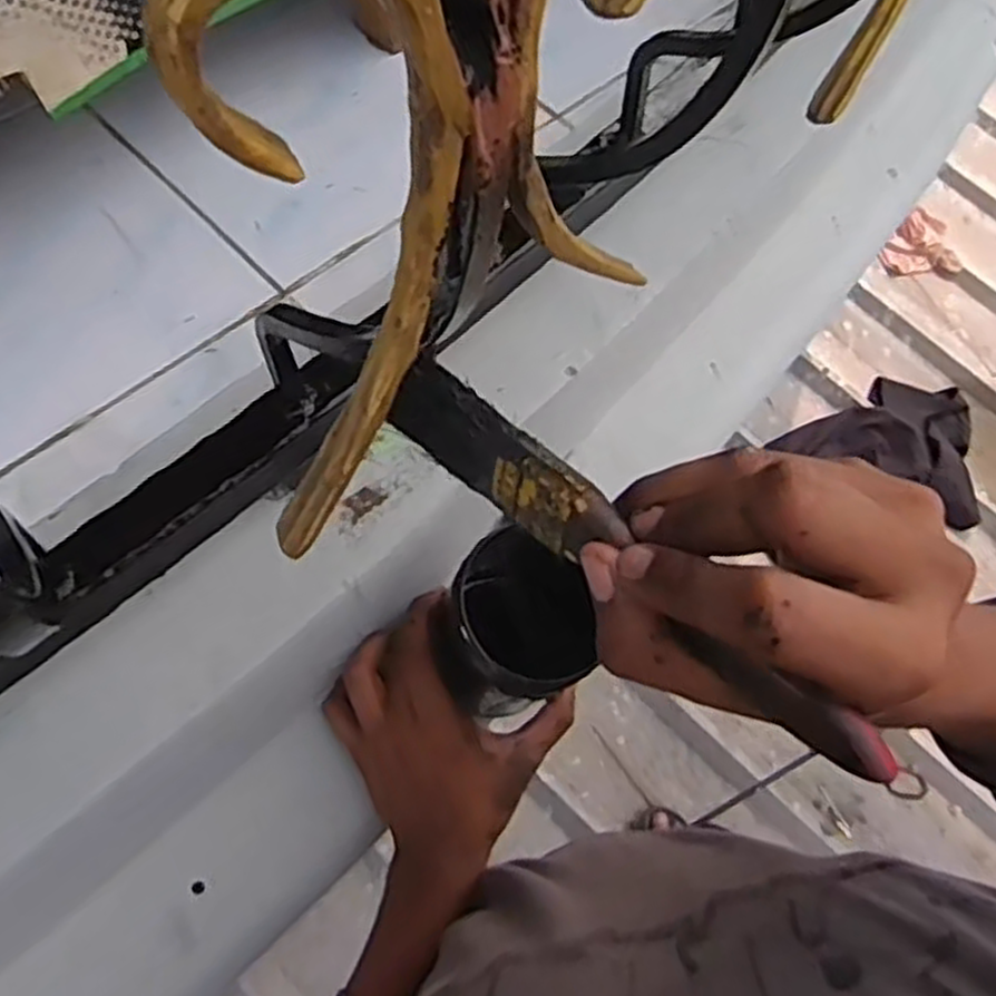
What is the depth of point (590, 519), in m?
0.239
